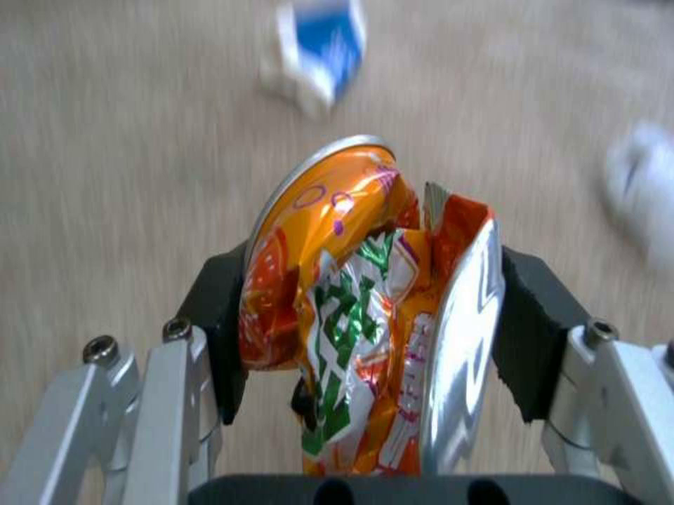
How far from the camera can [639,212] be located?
317 mm

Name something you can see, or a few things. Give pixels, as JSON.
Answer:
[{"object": "crushed orange can", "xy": [351, 280]}, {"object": "blue-white carton", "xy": [319, 42]}]

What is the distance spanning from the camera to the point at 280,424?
221 mm

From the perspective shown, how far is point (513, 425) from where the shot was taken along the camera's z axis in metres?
0.243

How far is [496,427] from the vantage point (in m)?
0.240
